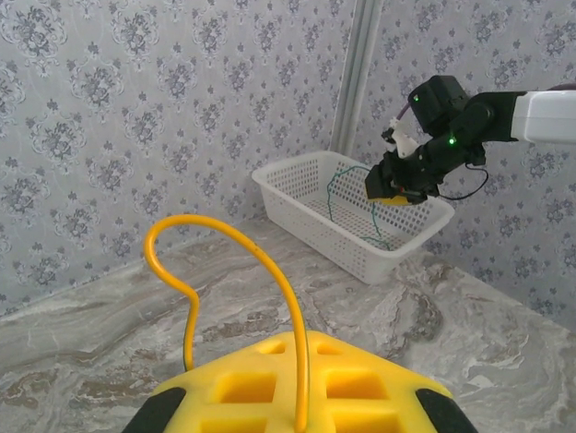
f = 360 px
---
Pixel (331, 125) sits 87.1 cm from the camera.
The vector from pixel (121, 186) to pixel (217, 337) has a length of 27.4 cm.
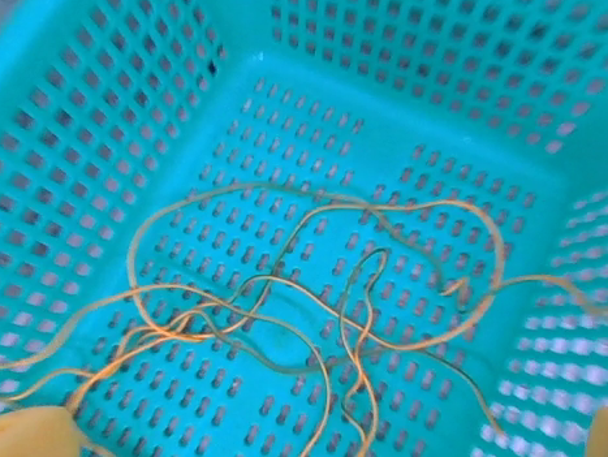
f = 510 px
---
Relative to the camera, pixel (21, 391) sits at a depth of 24.5 cm.
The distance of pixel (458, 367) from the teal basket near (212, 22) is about 21.3 cm.
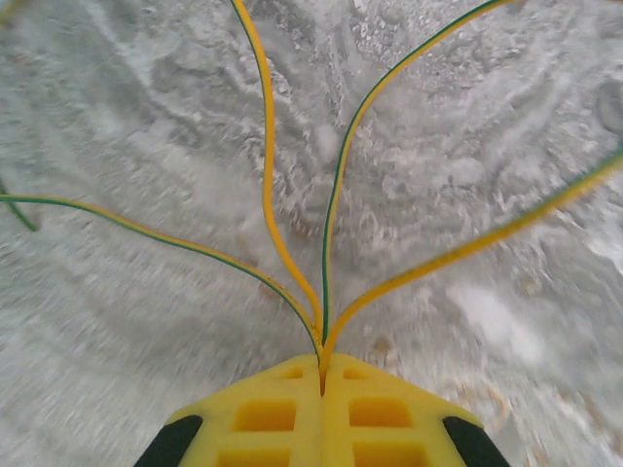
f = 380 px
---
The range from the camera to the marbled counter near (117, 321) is 10.7 cm.
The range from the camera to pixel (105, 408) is 10.6 cm.
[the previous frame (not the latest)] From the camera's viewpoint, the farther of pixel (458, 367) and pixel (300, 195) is pixel (300, 195).
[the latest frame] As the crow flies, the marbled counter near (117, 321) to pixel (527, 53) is 14.0 cm.
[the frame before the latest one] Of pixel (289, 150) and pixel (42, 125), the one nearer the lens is pixel (42, 125).
